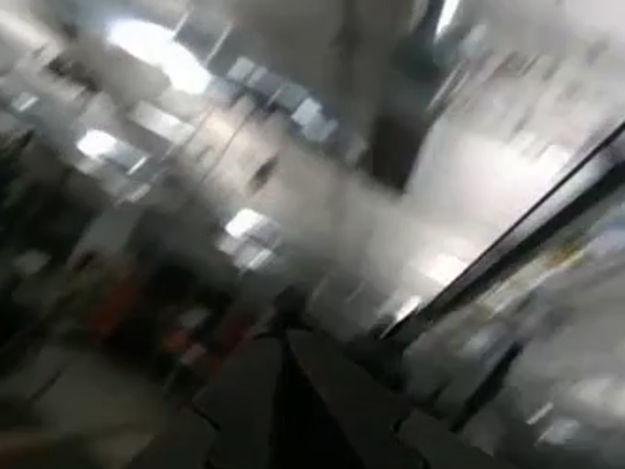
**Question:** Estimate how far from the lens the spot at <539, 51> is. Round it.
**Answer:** 2.6 meters

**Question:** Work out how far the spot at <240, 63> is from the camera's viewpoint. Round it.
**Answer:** 3.4 meters

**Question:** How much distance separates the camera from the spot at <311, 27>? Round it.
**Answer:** 2.9 meters

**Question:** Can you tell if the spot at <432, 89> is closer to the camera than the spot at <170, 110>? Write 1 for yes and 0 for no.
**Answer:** 1

